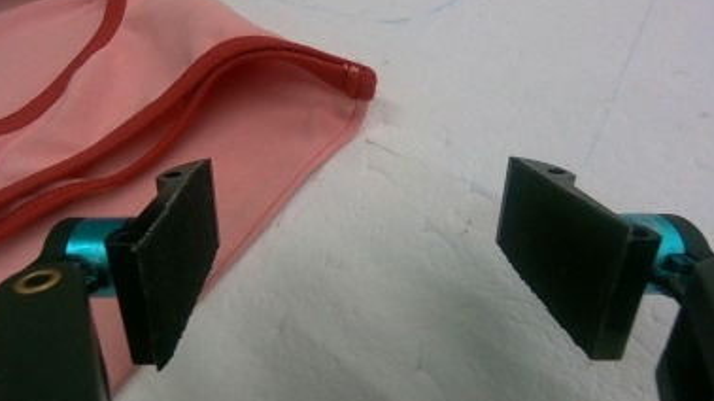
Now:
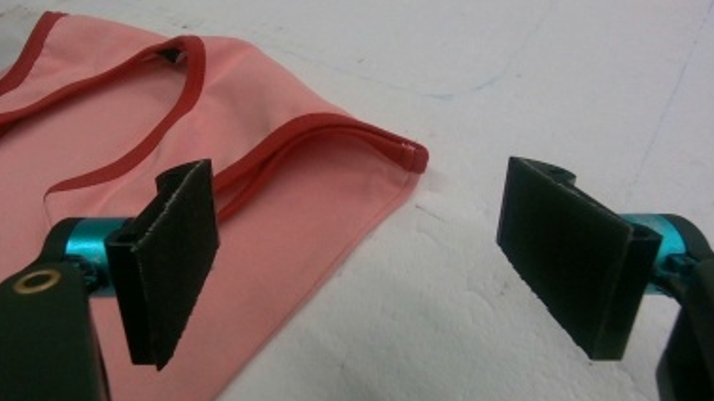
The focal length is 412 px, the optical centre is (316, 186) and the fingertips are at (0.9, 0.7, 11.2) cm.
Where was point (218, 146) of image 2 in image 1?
[137, 86]
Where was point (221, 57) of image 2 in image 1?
out of view
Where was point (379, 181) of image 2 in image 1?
[322, 114]
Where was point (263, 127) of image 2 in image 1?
[185, 58]
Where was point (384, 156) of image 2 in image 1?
[325, 83]
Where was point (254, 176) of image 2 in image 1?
[176, 117]
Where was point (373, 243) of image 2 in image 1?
[316, 185]
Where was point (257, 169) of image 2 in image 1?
[179, 107]
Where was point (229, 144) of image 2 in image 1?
[149, 83]
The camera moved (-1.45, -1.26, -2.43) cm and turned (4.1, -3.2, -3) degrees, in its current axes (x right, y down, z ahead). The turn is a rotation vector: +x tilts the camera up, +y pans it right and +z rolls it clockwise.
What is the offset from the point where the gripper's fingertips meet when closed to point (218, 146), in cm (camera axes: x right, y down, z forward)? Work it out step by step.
Same point in image 1: (137, 86)
Lens distortion: small
Without the rotation = (137, 86) rotated by (-4.1, 3.2, 3) degrees = (171, 110)
Shift in x = 171 - 218 = -47 px
Pixels from centre = 171 - 316 = -145 px
Depth = (focal length * move right - pixels from centre * move ahead) / shift = (412 * (-1.45) - (-145) * (-2.43)) / (-47) = (-597.4 - 352.35) / (-47) = -949.75 / (-47) = 20.2 cm
Right of the camera = (x - centre x) * depth / focal length = (218 - 316) * 20.2 / 412 = -4.8 cm
Down from the camera = (y - centre y) * depth / focal length = (146 - 186) * 20.2 / 412 = -2.0 cm
From the fingertips = (right, down, depth) - fingertips = (-4.8, -2.0, 20.2) - (0.9, 0.7, 11.2) = (-5.7, -2.7, 9.0) cm
If I closed now, would that point be between the fingertips? no
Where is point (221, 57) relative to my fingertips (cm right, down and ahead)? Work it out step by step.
Same point in image 1: out of view, so can't triangulate
Estimated depth ≈ 22.9 cm
Right of the camera = (x - centre x) * depth / focal length = (221 - 316) * 22.9 / 412 = -5.3 cm
Down from the camera = (y - centre y) * depth / focal length = (57 - 186) * 22.9 / 412 = -7.2 cm
From the fingertips = (right, down, depth) - fingertips = (-5.3, -7.2, 22.9) - (0.9, 0.7, 11.2) = (-6.2, -7.9, 11.7) cm
If I closed now, would that point be between the fingertips? no
